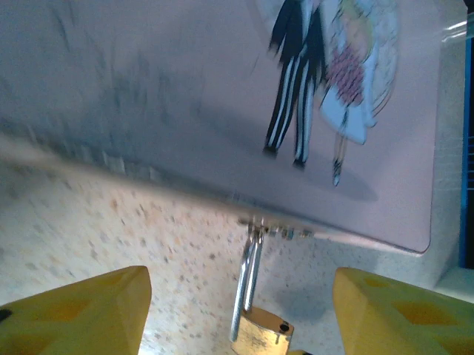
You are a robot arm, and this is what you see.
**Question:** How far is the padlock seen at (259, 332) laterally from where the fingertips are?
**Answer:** Right by 1.0 centimetres.

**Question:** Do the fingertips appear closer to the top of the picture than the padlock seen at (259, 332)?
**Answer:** Yes.

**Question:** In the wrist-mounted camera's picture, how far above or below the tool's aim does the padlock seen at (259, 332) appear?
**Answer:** Down by 6.3 centimetres.

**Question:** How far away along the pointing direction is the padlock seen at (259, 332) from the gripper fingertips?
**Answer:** About 2.6 centimetres.

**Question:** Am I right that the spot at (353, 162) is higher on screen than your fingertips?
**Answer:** Yes.

